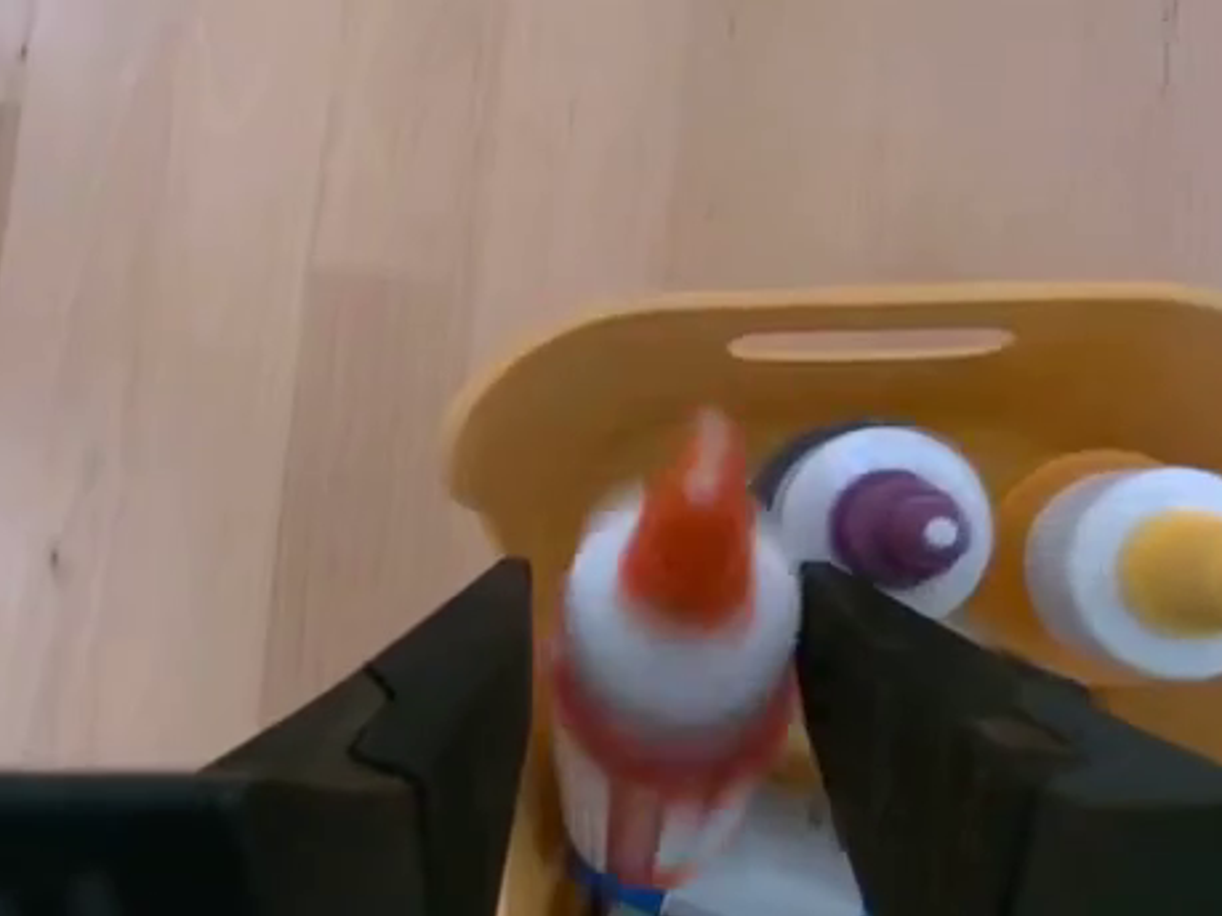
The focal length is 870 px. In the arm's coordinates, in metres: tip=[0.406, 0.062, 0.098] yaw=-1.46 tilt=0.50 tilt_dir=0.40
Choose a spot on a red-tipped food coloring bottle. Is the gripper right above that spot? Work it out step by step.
Red-tipped food coloring bottle: pixel (674, 600)
Where the gripper would land: (656, 624)
Offset right in the image ~ 0.002 m
Offset up in the image ~ 0.003 m
Image right, in the arm's axes = (cos(yaw), sin(yaw)) = (cos(-1.46), sin(-1.46)) = (0.111, -0.994)
Image up, in the arm's axes = (-sin(yaw), cos(yaw)) = (0.994, 0.111)
Move = offset right * image right + offset up * image up = 0.002 * (0.111, -0.994) + 0.003 * (0.994, 0.111) = (0.003, -0.002) m
Target = tip + move = (0.406, 0.062) + (0.003, -0.002) = (0.409, 0.060) m
Distance to move = sqrt(0.003**2 + (-0.002)**2) = 0.004 m
Lined up (within 0.02 m)? 0.004 < 0.02, so yes
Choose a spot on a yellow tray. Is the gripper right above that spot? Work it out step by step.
Yellow tray: pixel (520, 400)
Where the gripper would land: (656, 624)
Offset right in the image ~ -0.027 m
Offset up in the image ~ 0.037 m
Image right, in the arm's axes = (cos(yaw), sin(yaw)) = (cos(-1.46), sin(-1.46)) = (0.111, -0.994)
Image up, in the arm's axes = (-sin(yaw), cos(yaw)) = (0.994, 0.111)
Move = offset right * image right + offset up * image up = -0.027 * (0.111, -0.994) + 0.037 * (0.994, 0.111) = (0.034, 0.031) m
Target = tip + move = (0.406, 0.062) + (0.034, 0.031) = (0.440, 0.093) m
Distance to move = sqrt(0.034**2 + 0.031**2) = 0.046 m
Lined up (within 0.02 m)? 0.046 >= 0.02, so no
